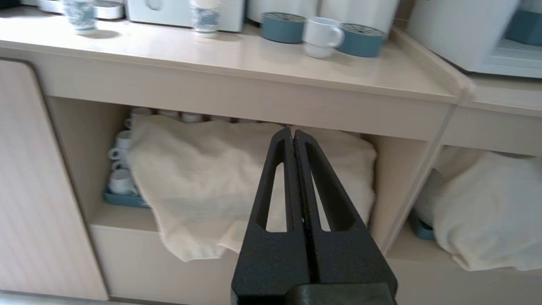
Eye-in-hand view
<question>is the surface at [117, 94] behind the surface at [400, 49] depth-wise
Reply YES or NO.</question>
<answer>NO</answer>
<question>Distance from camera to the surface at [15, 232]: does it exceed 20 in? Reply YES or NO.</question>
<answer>YES</answer>
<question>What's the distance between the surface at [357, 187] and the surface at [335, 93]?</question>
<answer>14.5 in</answer>
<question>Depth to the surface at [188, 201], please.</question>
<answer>34.0 in</answer>
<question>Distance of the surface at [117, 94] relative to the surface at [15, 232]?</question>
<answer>23.0 in</answer>
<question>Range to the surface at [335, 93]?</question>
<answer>23.2 in</answer>
